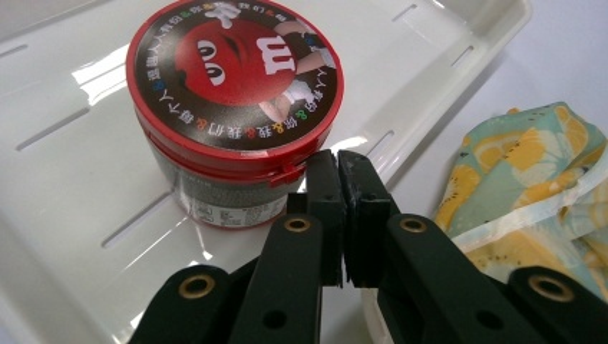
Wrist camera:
Find the real distance, not the image one, between point (237, 169) and the tin located at (233, 108). (in centimetres) Return JSON. -> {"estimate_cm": 2.0}
Find the real distance, not the image one, between point (425, 192) and the white tray located at (63, 215). (in centimetres) Return JSON. -> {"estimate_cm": 18.0}
Find the real distance, not the image one, between point (466, 168) and point (281, 245). (in centimetres) Return JSON. -> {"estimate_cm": 12.9}
